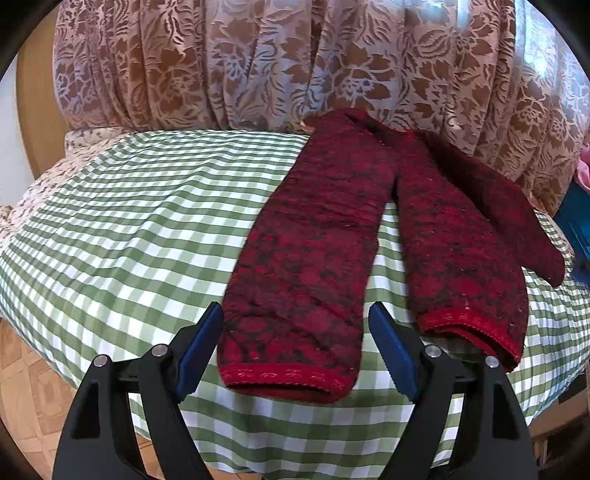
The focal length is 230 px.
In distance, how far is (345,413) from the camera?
0.12 m

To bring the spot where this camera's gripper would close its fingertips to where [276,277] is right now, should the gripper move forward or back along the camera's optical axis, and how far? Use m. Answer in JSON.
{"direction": "forward", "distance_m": 0.041}

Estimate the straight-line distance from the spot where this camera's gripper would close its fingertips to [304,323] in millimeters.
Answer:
21

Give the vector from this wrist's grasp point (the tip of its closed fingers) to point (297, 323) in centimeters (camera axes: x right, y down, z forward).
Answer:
(0.2, 1.5, 1.2)

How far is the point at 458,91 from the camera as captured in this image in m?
0.33

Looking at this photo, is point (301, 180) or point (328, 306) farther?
point (301, 180)

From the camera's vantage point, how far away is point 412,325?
16.6 cm

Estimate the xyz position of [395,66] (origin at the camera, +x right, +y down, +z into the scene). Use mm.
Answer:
(218, -390, 335)

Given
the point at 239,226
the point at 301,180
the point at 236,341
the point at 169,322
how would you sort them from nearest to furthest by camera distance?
the point at 236,341
the point at 169,322
the point at 239,226
the point at 301,180

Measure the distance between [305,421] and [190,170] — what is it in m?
0.37

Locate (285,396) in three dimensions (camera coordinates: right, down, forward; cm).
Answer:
(-0.5, 8.8, 11.3)

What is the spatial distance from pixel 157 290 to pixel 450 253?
0.25 m

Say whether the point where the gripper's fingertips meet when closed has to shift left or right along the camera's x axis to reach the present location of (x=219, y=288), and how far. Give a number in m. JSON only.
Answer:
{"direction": "left", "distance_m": 0.062}

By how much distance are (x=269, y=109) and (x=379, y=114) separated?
0.26 meters

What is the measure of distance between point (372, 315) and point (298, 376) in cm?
5.0

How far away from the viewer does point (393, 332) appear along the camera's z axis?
0.08 metres

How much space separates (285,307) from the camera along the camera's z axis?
0.15 metres

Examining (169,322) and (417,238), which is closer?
(169,322)

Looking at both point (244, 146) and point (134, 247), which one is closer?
point (134, 247)

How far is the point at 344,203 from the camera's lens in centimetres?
26.0

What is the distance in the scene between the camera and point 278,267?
0.18 metres

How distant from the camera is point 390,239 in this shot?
241 millimetres

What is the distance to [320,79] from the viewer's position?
0.39m

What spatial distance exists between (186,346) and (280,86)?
1.670 ft

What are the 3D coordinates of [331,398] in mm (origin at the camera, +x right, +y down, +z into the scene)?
(21, 88, 110)

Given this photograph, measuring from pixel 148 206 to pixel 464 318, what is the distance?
0.36 m

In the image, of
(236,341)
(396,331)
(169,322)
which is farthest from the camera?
(169,322)
